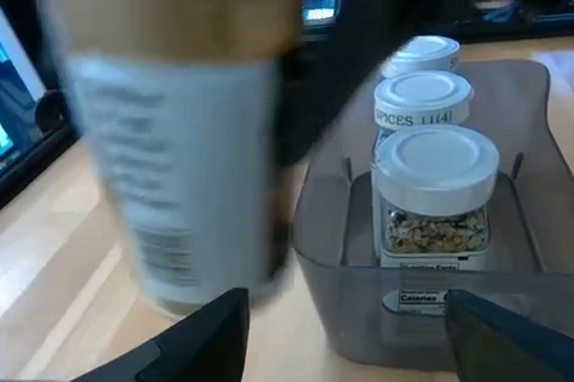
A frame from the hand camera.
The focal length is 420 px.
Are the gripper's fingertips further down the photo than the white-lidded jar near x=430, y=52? Yes.
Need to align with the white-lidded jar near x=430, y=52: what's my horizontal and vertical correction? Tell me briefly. 0.062 metres right and 0.073 metres up should do it.
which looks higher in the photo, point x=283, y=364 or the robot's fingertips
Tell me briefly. The robot's fingertips are higher in the photo.
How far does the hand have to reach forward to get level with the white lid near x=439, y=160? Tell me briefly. 0.057 metres forward.
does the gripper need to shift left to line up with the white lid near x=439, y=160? No
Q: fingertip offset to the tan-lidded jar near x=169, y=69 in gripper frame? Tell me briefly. That's 0.035 metres left, 0.058 metres up and 0.009 metres back.
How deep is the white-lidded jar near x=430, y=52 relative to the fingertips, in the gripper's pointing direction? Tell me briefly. 0.155 metres in the pointing direction.
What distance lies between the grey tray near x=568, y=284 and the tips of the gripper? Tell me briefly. Roughly 0.092 metres.
